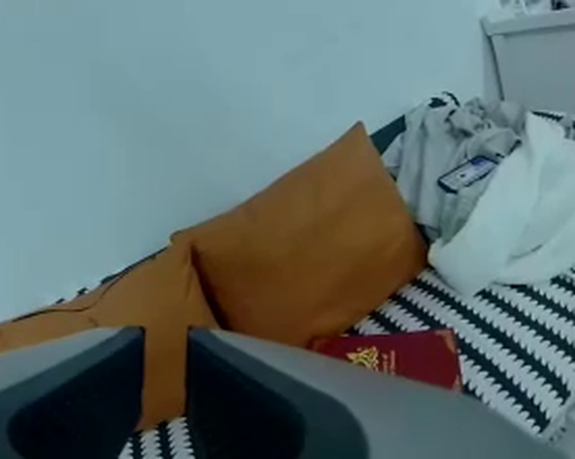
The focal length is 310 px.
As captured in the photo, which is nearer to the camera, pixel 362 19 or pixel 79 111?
pixel 79 111

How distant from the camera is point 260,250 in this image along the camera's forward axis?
2.099 feet

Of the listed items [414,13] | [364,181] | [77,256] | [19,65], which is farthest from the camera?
[414,13]

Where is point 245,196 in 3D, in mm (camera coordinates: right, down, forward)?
(-97, -79, 756)

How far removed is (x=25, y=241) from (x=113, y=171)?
0.861 feet

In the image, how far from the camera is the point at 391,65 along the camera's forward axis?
2.914 ft

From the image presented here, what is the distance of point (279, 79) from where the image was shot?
722mm

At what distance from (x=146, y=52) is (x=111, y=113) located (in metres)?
0.156

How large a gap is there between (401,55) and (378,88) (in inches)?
5.98

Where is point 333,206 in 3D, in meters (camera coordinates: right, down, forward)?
(0.099, -0.048, 0.702)

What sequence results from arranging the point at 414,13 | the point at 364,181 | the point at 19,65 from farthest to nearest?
the point at 414,13 > the point at 364,181 > the point at 19,65

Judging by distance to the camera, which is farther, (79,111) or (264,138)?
(264,138)

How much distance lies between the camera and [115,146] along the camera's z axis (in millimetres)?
574

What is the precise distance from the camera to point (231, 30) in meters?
0.629

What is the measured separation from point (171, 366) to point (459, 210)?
66.4cm

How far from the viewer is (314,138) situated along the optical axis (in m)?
0.811

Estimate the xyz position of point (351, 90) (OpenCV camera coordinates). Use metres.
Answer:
(0.191, -0.369, 0.837)

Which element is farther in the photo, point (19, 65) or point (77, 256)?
point (77, 256)

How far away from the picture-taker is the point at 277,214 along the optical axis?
67.0 cm

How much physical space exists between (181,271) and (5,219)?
41.6 centimetres

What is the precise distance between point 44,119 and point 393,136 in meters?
0.899

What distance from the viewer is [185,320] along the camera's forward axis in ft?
1.820

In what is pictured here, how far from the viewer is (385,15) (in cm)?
83.9
